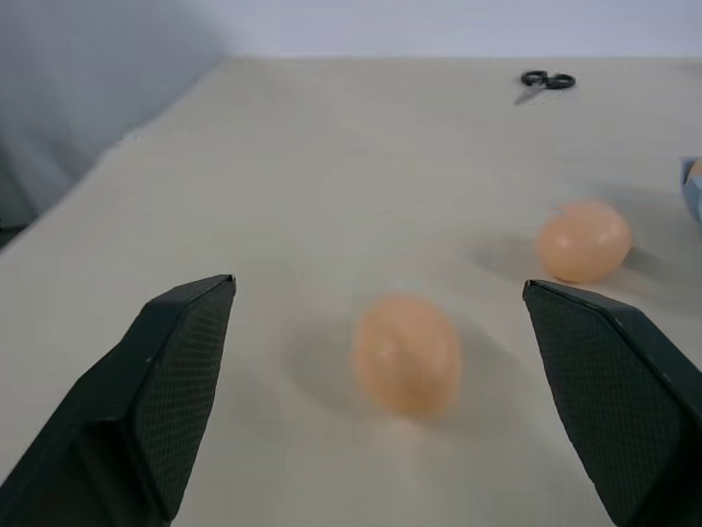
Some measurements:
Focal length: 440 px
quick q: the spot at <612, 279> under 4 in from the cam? no
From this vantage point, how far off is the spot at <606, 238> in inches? Somewhere near 8.1 in.
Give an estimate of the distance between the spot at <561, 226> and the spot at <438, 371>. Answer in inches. The distance is about 4.5 in.
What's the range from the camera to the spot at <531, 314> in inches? 3.9 in from the camera.
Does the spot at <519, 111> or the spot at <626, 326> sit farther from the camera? The spot at <519, 111>, it's more distant.
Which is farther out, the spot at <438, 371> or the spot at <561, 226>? Probably the spot at <561, 226>.
